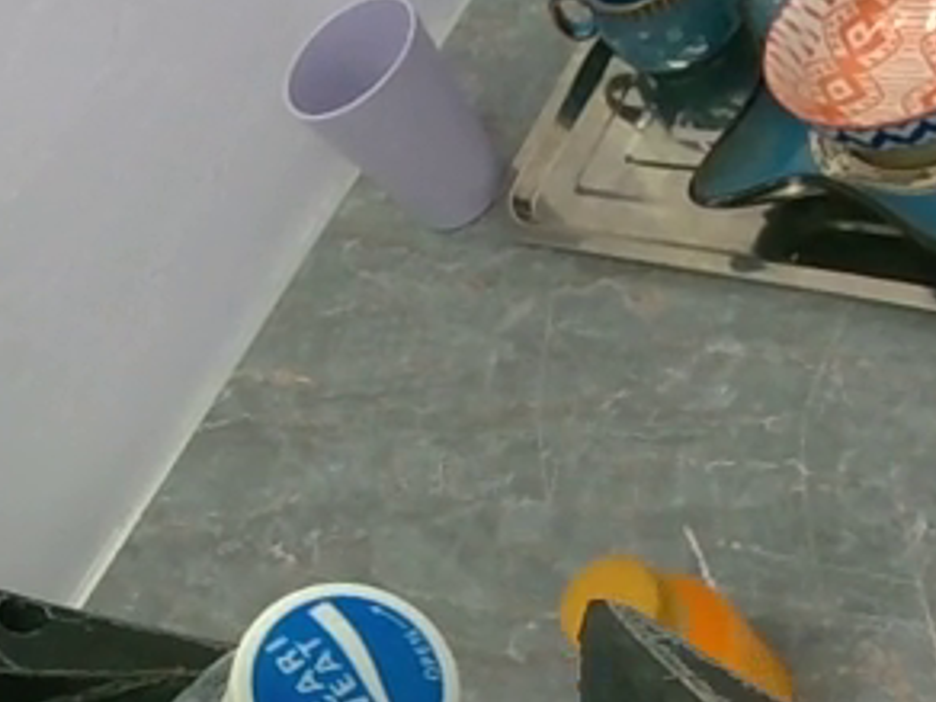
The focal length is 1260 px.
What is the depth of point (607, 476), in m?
0.62
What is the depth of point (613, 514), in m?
0.61
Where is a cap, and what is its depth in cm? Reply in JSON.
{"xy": [344, 690], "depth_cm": 16.2}
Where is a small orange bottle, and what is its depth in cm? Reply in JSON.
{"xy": [677, 597], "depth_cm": 45.6}
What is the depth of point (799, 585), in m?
0.53
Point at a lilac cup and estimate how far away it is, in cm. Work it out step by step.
Location: (373, 84)
Edges: (329, 20), (452, 227)
Apparent span = √((452 − 329)² + (227 − 20)²) = 241 px
Actual span ≈ 14.0 cm
Distance = focal length × actual span / apparent span = 1260 × 14.0 / 241 = 73.2 cm
